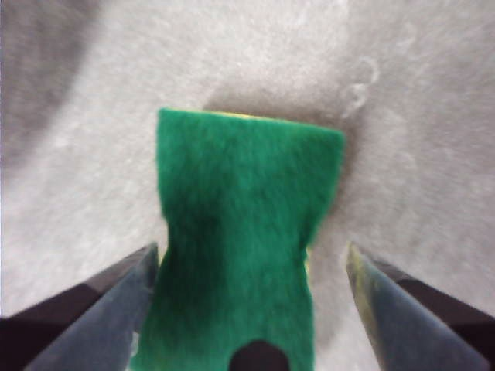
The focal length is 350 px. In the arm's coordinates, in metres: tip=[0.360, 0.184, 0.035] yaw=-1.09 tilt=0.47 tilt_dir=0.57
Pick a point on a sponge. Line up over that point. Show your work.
Sponge: pixel (244, 224)
Spot straight below the gripper: (253, 251)
Error right in the picture ≈ -0.003 m
Error up in the picture ≈ 0.010 m
Picture right, in the arm's axes = (cos(yaw), sin(yaw)) = (cos(-1.09), sin(-1.09)) = (0.462, -0.887)
Picture up, in the arm's axes = (-sin(yaw), cos(yaw)) = (0.887, 0.462)
Move = error right × picture right + error up × picture up = -0.003 × (0.462, -0.887) + 0.010 × (0.887, 0.462) = (0.007, 0.007) m
Target = tip + move = (0.360, 0.184) + (0.007, 0.007) = (0.367, 0.191) m
Length of the move = √(0.007² + 0.007²) = 0.010 m
Lined up already (within 0.02 m)? 0.010 < 0.02, so yes
